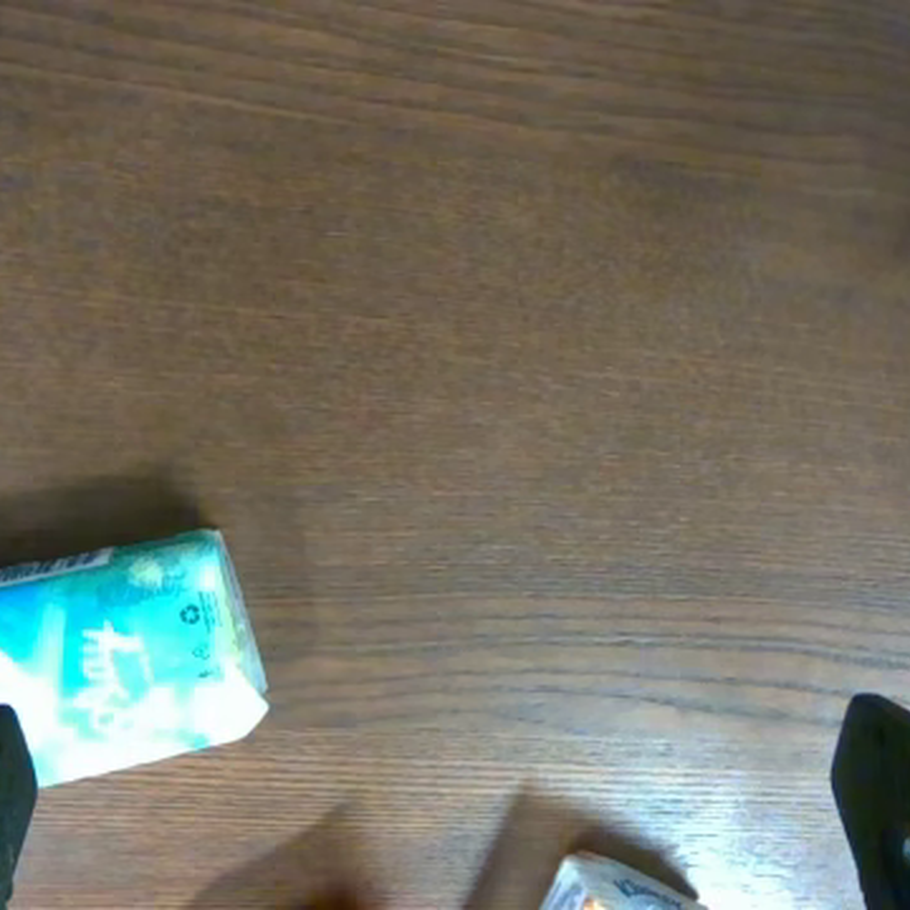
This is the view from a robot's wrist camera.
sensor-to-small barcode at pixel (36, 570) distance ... 20 centimeters
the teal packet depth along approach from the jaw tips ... 9 centimeters
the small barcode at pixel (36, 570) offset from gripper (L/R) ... left by 10 centimeters
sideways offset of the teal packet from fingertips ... left by 8 centimeters
